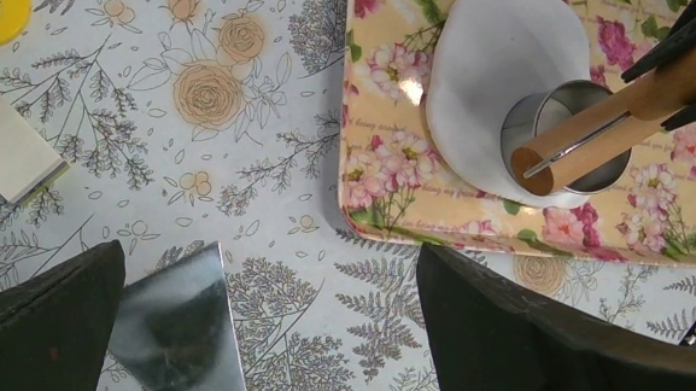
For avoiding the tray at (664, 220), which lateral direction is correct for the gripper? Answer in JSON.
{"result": "left"}
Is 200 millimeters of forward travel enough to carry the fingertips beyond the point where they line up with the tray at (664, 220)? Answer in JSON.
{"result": true}
